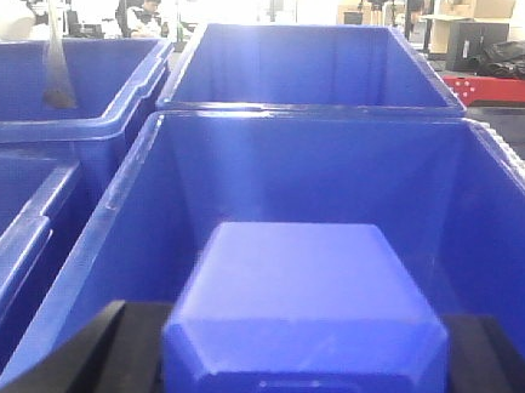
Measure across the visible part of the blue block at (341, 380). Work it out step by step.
True size ≈ 4.2 cm
Endpoints: (164, 377), (447, 383)
Size in pixels = √((447 - 164)² + (383 - 377)²) = 283 px
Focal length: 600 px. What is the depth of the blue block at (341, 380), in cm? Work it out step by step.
Depth = focal length × true size / size in pixels = 600 × 4.2 / 283 = 8.9 cm
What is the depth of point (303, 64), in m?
1.03
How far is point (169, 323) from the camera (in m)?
0.09
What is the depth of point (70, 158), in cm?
52.8
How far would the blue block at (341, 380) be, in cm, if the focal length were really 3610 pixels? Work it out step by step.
Depth = focal length × true size / size in pixels = 3610 × 4.2 / 283 = 53.6 cm
